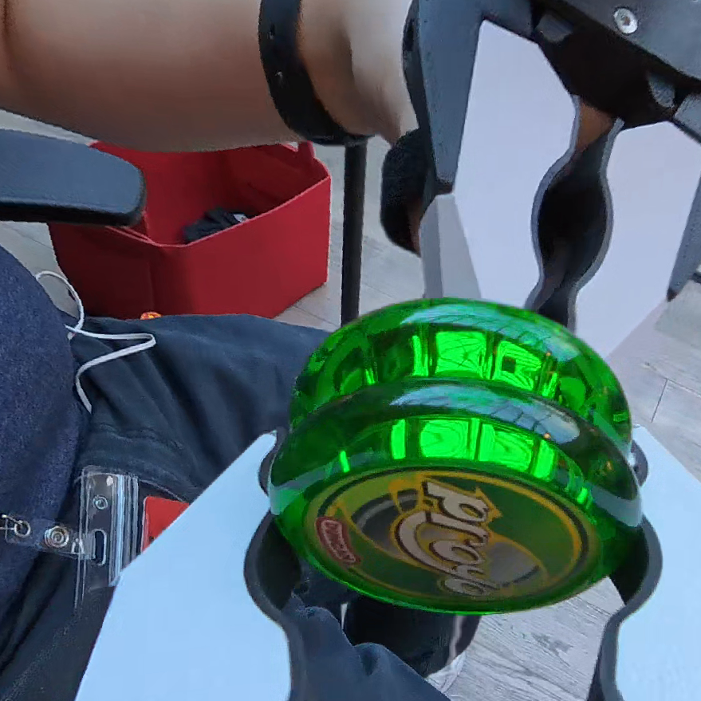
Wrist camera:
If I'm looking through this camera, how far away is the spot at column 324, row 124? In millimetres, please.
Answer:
287 mm
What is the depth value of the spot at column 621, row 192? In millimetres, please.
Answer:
146 mm
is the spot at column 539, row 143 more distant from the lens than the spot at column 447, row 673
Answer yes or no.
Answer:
no
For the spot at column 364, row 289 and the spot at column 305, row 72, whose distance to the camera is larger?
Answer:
the spot at column 364, row 289
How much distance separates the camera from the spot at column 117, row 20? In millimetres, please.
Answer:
315 mm
